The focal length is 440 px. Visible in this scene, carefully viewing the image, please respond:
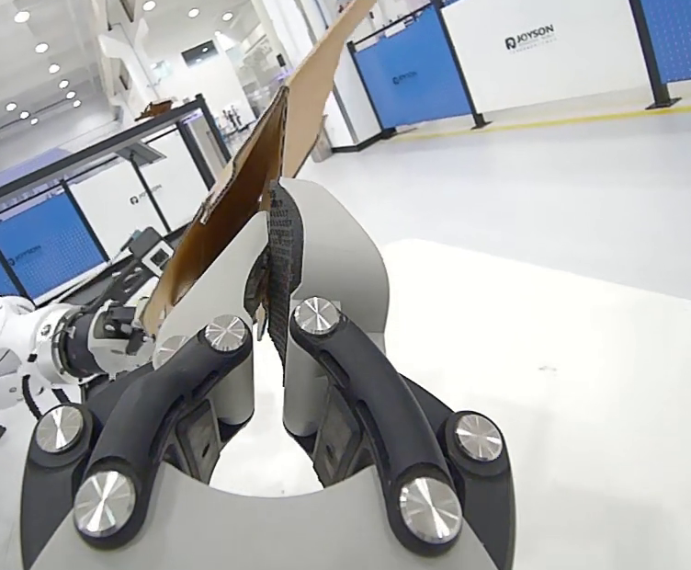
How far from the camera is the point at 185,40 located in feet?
16.448

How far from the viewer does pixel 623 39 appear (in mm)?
2618

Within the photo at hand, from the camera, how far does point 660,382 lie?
1.208ft

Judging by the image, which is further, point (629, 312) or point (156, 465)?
point (629, 312)

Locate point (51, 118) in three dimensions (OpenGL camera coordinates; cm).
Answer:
(-395.2, 214.7, -515.4)

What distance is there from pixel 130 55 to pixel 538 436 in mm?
6203

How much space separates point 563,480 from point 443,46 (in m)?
3.854

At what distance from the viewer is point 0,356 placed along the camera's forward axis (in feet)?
1.210

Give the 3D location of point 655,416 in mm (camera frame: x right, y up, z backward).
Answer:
(219, -94, -347)

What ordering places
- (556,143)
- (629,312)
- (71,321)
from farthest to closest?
(556,143) > (629,312) > (71,321)

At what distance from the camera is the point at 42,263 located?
338.8 cm

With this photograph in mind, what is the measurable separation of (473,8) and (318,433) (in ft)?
12.576

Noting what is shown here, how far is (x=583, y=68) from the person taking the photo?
288.3 centimetres

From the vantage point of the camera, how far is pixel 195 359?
0.080 metres

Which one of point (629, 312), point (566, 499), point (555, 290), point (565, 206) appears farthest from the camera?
point (565, 206)

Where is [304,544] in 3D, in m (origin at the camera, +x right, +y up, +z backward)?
(-0.006, -0.033, -0.061)

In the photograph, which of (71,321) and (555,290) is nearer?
(71,321)

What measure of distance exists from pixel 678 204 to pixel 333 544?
223.7 cm

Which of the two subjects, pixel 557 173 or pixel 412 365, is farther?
pixel 557 173

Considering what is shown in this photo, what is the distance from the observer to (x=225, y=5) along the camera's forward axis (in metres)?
4.949

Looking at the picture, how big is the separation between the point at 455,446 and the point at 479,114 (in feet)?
13.094

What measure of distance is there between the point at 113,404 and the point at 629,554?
1.040 ft

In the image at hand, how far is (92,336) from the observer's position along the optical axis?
351mm
